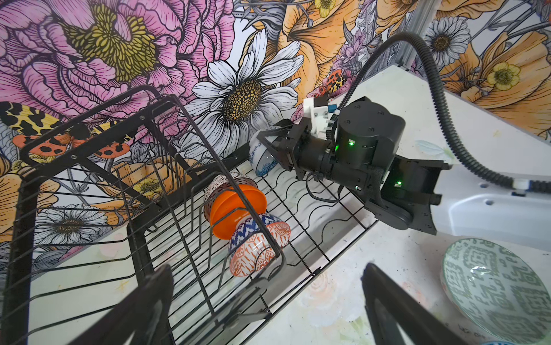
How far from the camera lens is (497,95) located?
506 mm

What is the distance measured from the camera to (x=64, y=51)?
0.816ft

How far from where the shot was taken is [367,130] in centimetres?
21.8

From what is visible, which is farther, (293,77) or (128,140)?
(293,77)

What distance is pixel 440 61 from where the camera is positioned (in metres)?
0.575

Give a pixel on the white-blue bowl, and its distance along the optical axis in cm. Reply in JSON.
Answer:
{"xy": [258, 160], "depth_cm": 38.1}

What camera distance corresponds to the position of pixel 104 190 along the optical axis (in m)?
0.404

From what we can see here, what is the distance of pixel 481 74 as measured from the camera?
0.513 m

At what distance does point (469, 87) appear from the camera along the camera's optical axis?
1.792 ft

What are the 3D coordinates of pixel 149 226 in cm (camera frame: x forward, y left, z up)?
(42.5, 26.2, -12.3)

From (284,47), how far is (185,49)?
20.0 cm

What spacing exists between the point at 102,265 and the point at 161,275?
484mm

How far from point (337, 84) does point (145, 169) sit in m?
0.550

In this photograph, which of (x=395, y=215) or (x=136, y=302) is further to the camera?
(x=395, y=215)

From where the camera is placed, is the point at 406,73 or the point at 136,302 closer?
the point at 136,302

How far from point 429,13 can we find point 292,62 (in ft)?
1.453

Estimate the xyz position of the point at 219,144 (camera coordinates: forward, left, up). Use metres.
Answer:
(0.488, 0.122, 0.052)

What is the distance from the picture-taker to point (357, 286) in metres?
0.334
